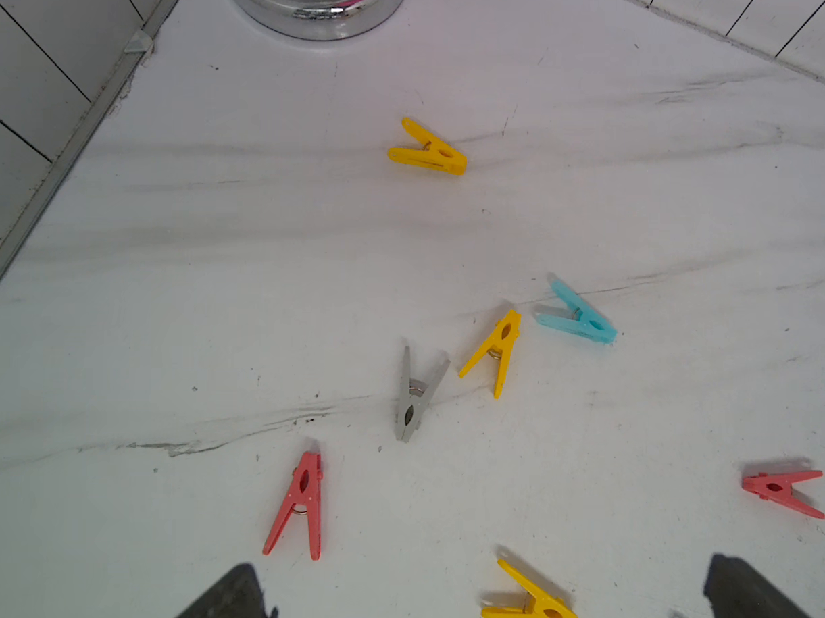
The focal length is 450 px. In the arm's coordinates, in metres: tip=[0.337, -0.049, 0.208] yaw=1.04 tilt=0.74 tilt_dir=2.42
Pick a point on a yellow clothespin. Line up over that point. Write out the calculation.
Yellow clothespin: at (532, 605)
Going straight down, the gripper lands at: (418, 492)
Error right in the picture ≈ 0.068 m
Error up in the picture ≈ -0.060 m
Picture right, in the arm's axes = (cos(yaw), sin(yaw)) = (cos(1.04), sin(1.04)) = (0.506, 0.862)
Picture up, in the arm's axes = (-sin(yaw), cos(yaw)) = (-0.862, 0.506)
Move = error right × picture right + error up × picture up = 0.068 × (0.506, 0.862) + (-0.060) × (-0.862, 0.506) = (0.086, 0.028) m
New position = tip + move = (0.337, -0.049) + (0.086, 0.028) = (0.423, -0.021) m
Distance to move = √(0.086² + 0.028²) = 0.090 m
Lined up before moving (within 0.02 m)? 0.090 ≥ 0.02, so no
